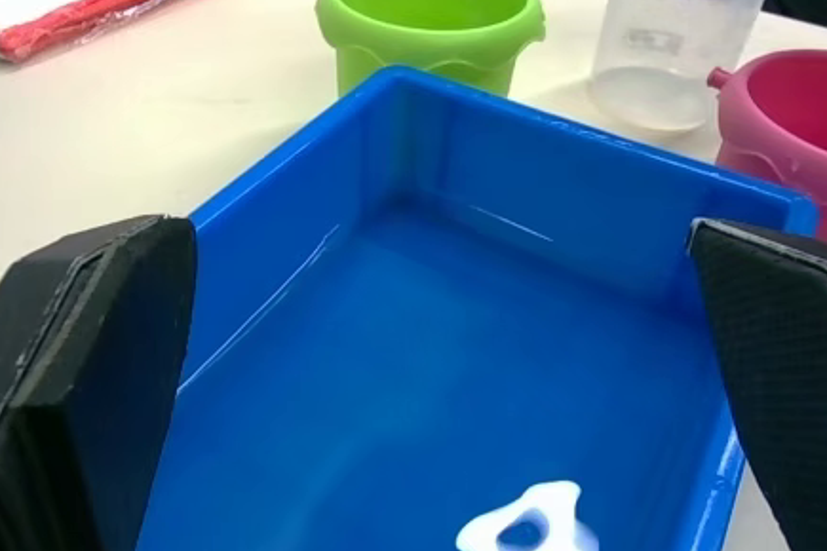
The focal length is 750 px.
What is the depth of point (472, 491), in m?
0.245
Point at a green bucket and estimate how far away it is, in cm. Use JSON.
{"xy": [447, 14], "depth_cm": 39.7}
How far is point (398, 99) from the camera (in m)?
0.315
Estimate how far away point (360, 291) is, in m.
0.318
